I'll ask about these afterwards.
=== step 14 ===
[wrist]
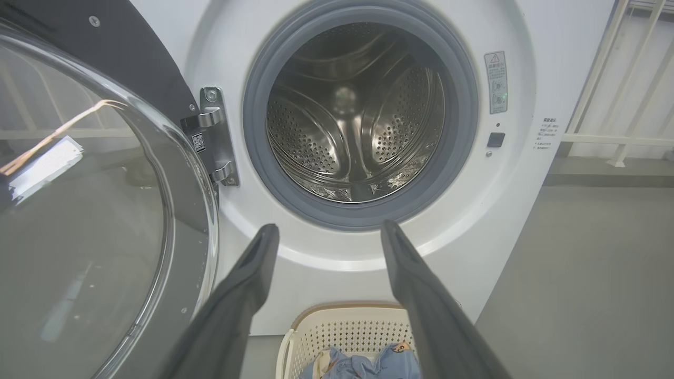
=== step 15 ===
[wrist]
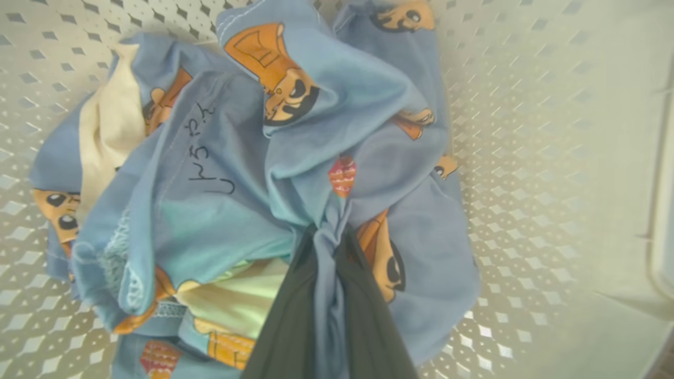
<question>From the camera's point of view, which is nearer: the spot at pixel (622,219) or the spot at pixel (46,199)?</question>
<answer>The spot at pixel (622,219)</answer>
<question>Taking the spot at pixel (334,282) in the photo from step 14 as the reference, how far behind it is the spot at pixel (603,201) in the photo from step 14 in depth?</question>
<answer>59.8 cm</answer>
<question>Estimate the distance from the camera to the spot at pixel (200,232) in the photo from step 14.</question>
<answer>25.2 cm</answer>
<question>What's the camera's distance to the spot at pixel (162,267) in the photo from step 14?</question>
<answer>26.7 cm</answer>
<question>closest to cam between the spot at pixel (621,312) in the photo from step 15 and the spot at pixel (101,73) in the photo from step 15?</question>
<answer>The spot at pixel (621,312) in the photo from step 15</answer>
